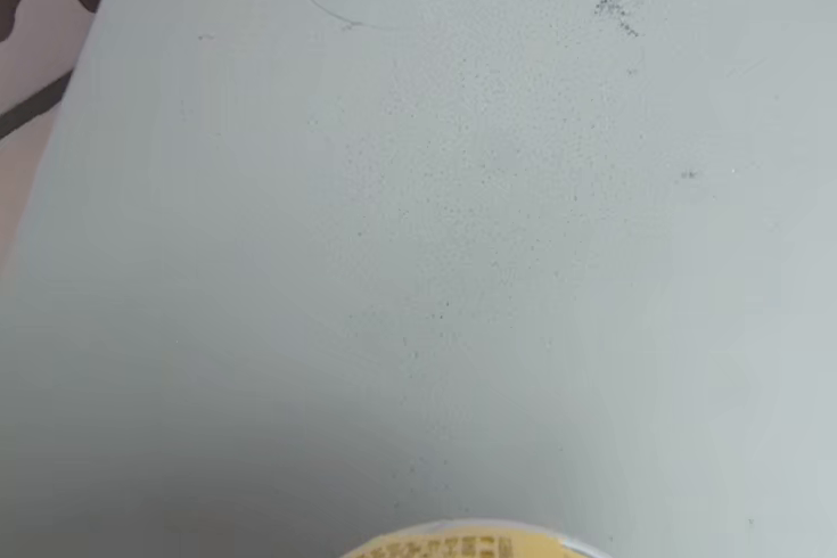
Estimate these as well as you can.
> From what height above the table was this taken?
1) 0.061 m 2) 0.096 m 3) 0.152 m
3
